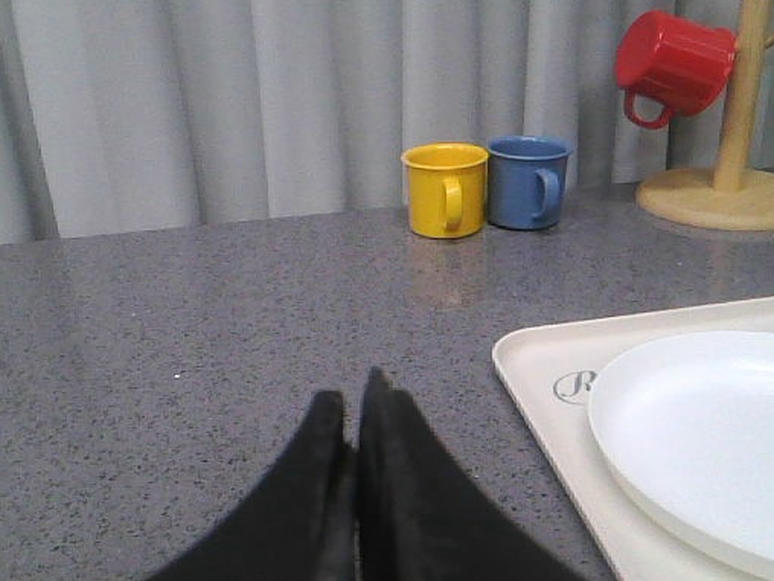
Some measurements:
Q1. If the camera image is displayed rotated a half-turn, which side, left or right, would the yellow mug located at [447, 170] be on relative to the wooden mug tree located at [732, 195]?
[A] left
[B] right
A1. B

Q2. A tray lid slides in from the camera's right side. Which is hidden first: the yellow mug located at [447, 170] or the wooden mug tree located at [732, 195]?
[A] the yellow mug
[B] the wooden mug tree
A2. B

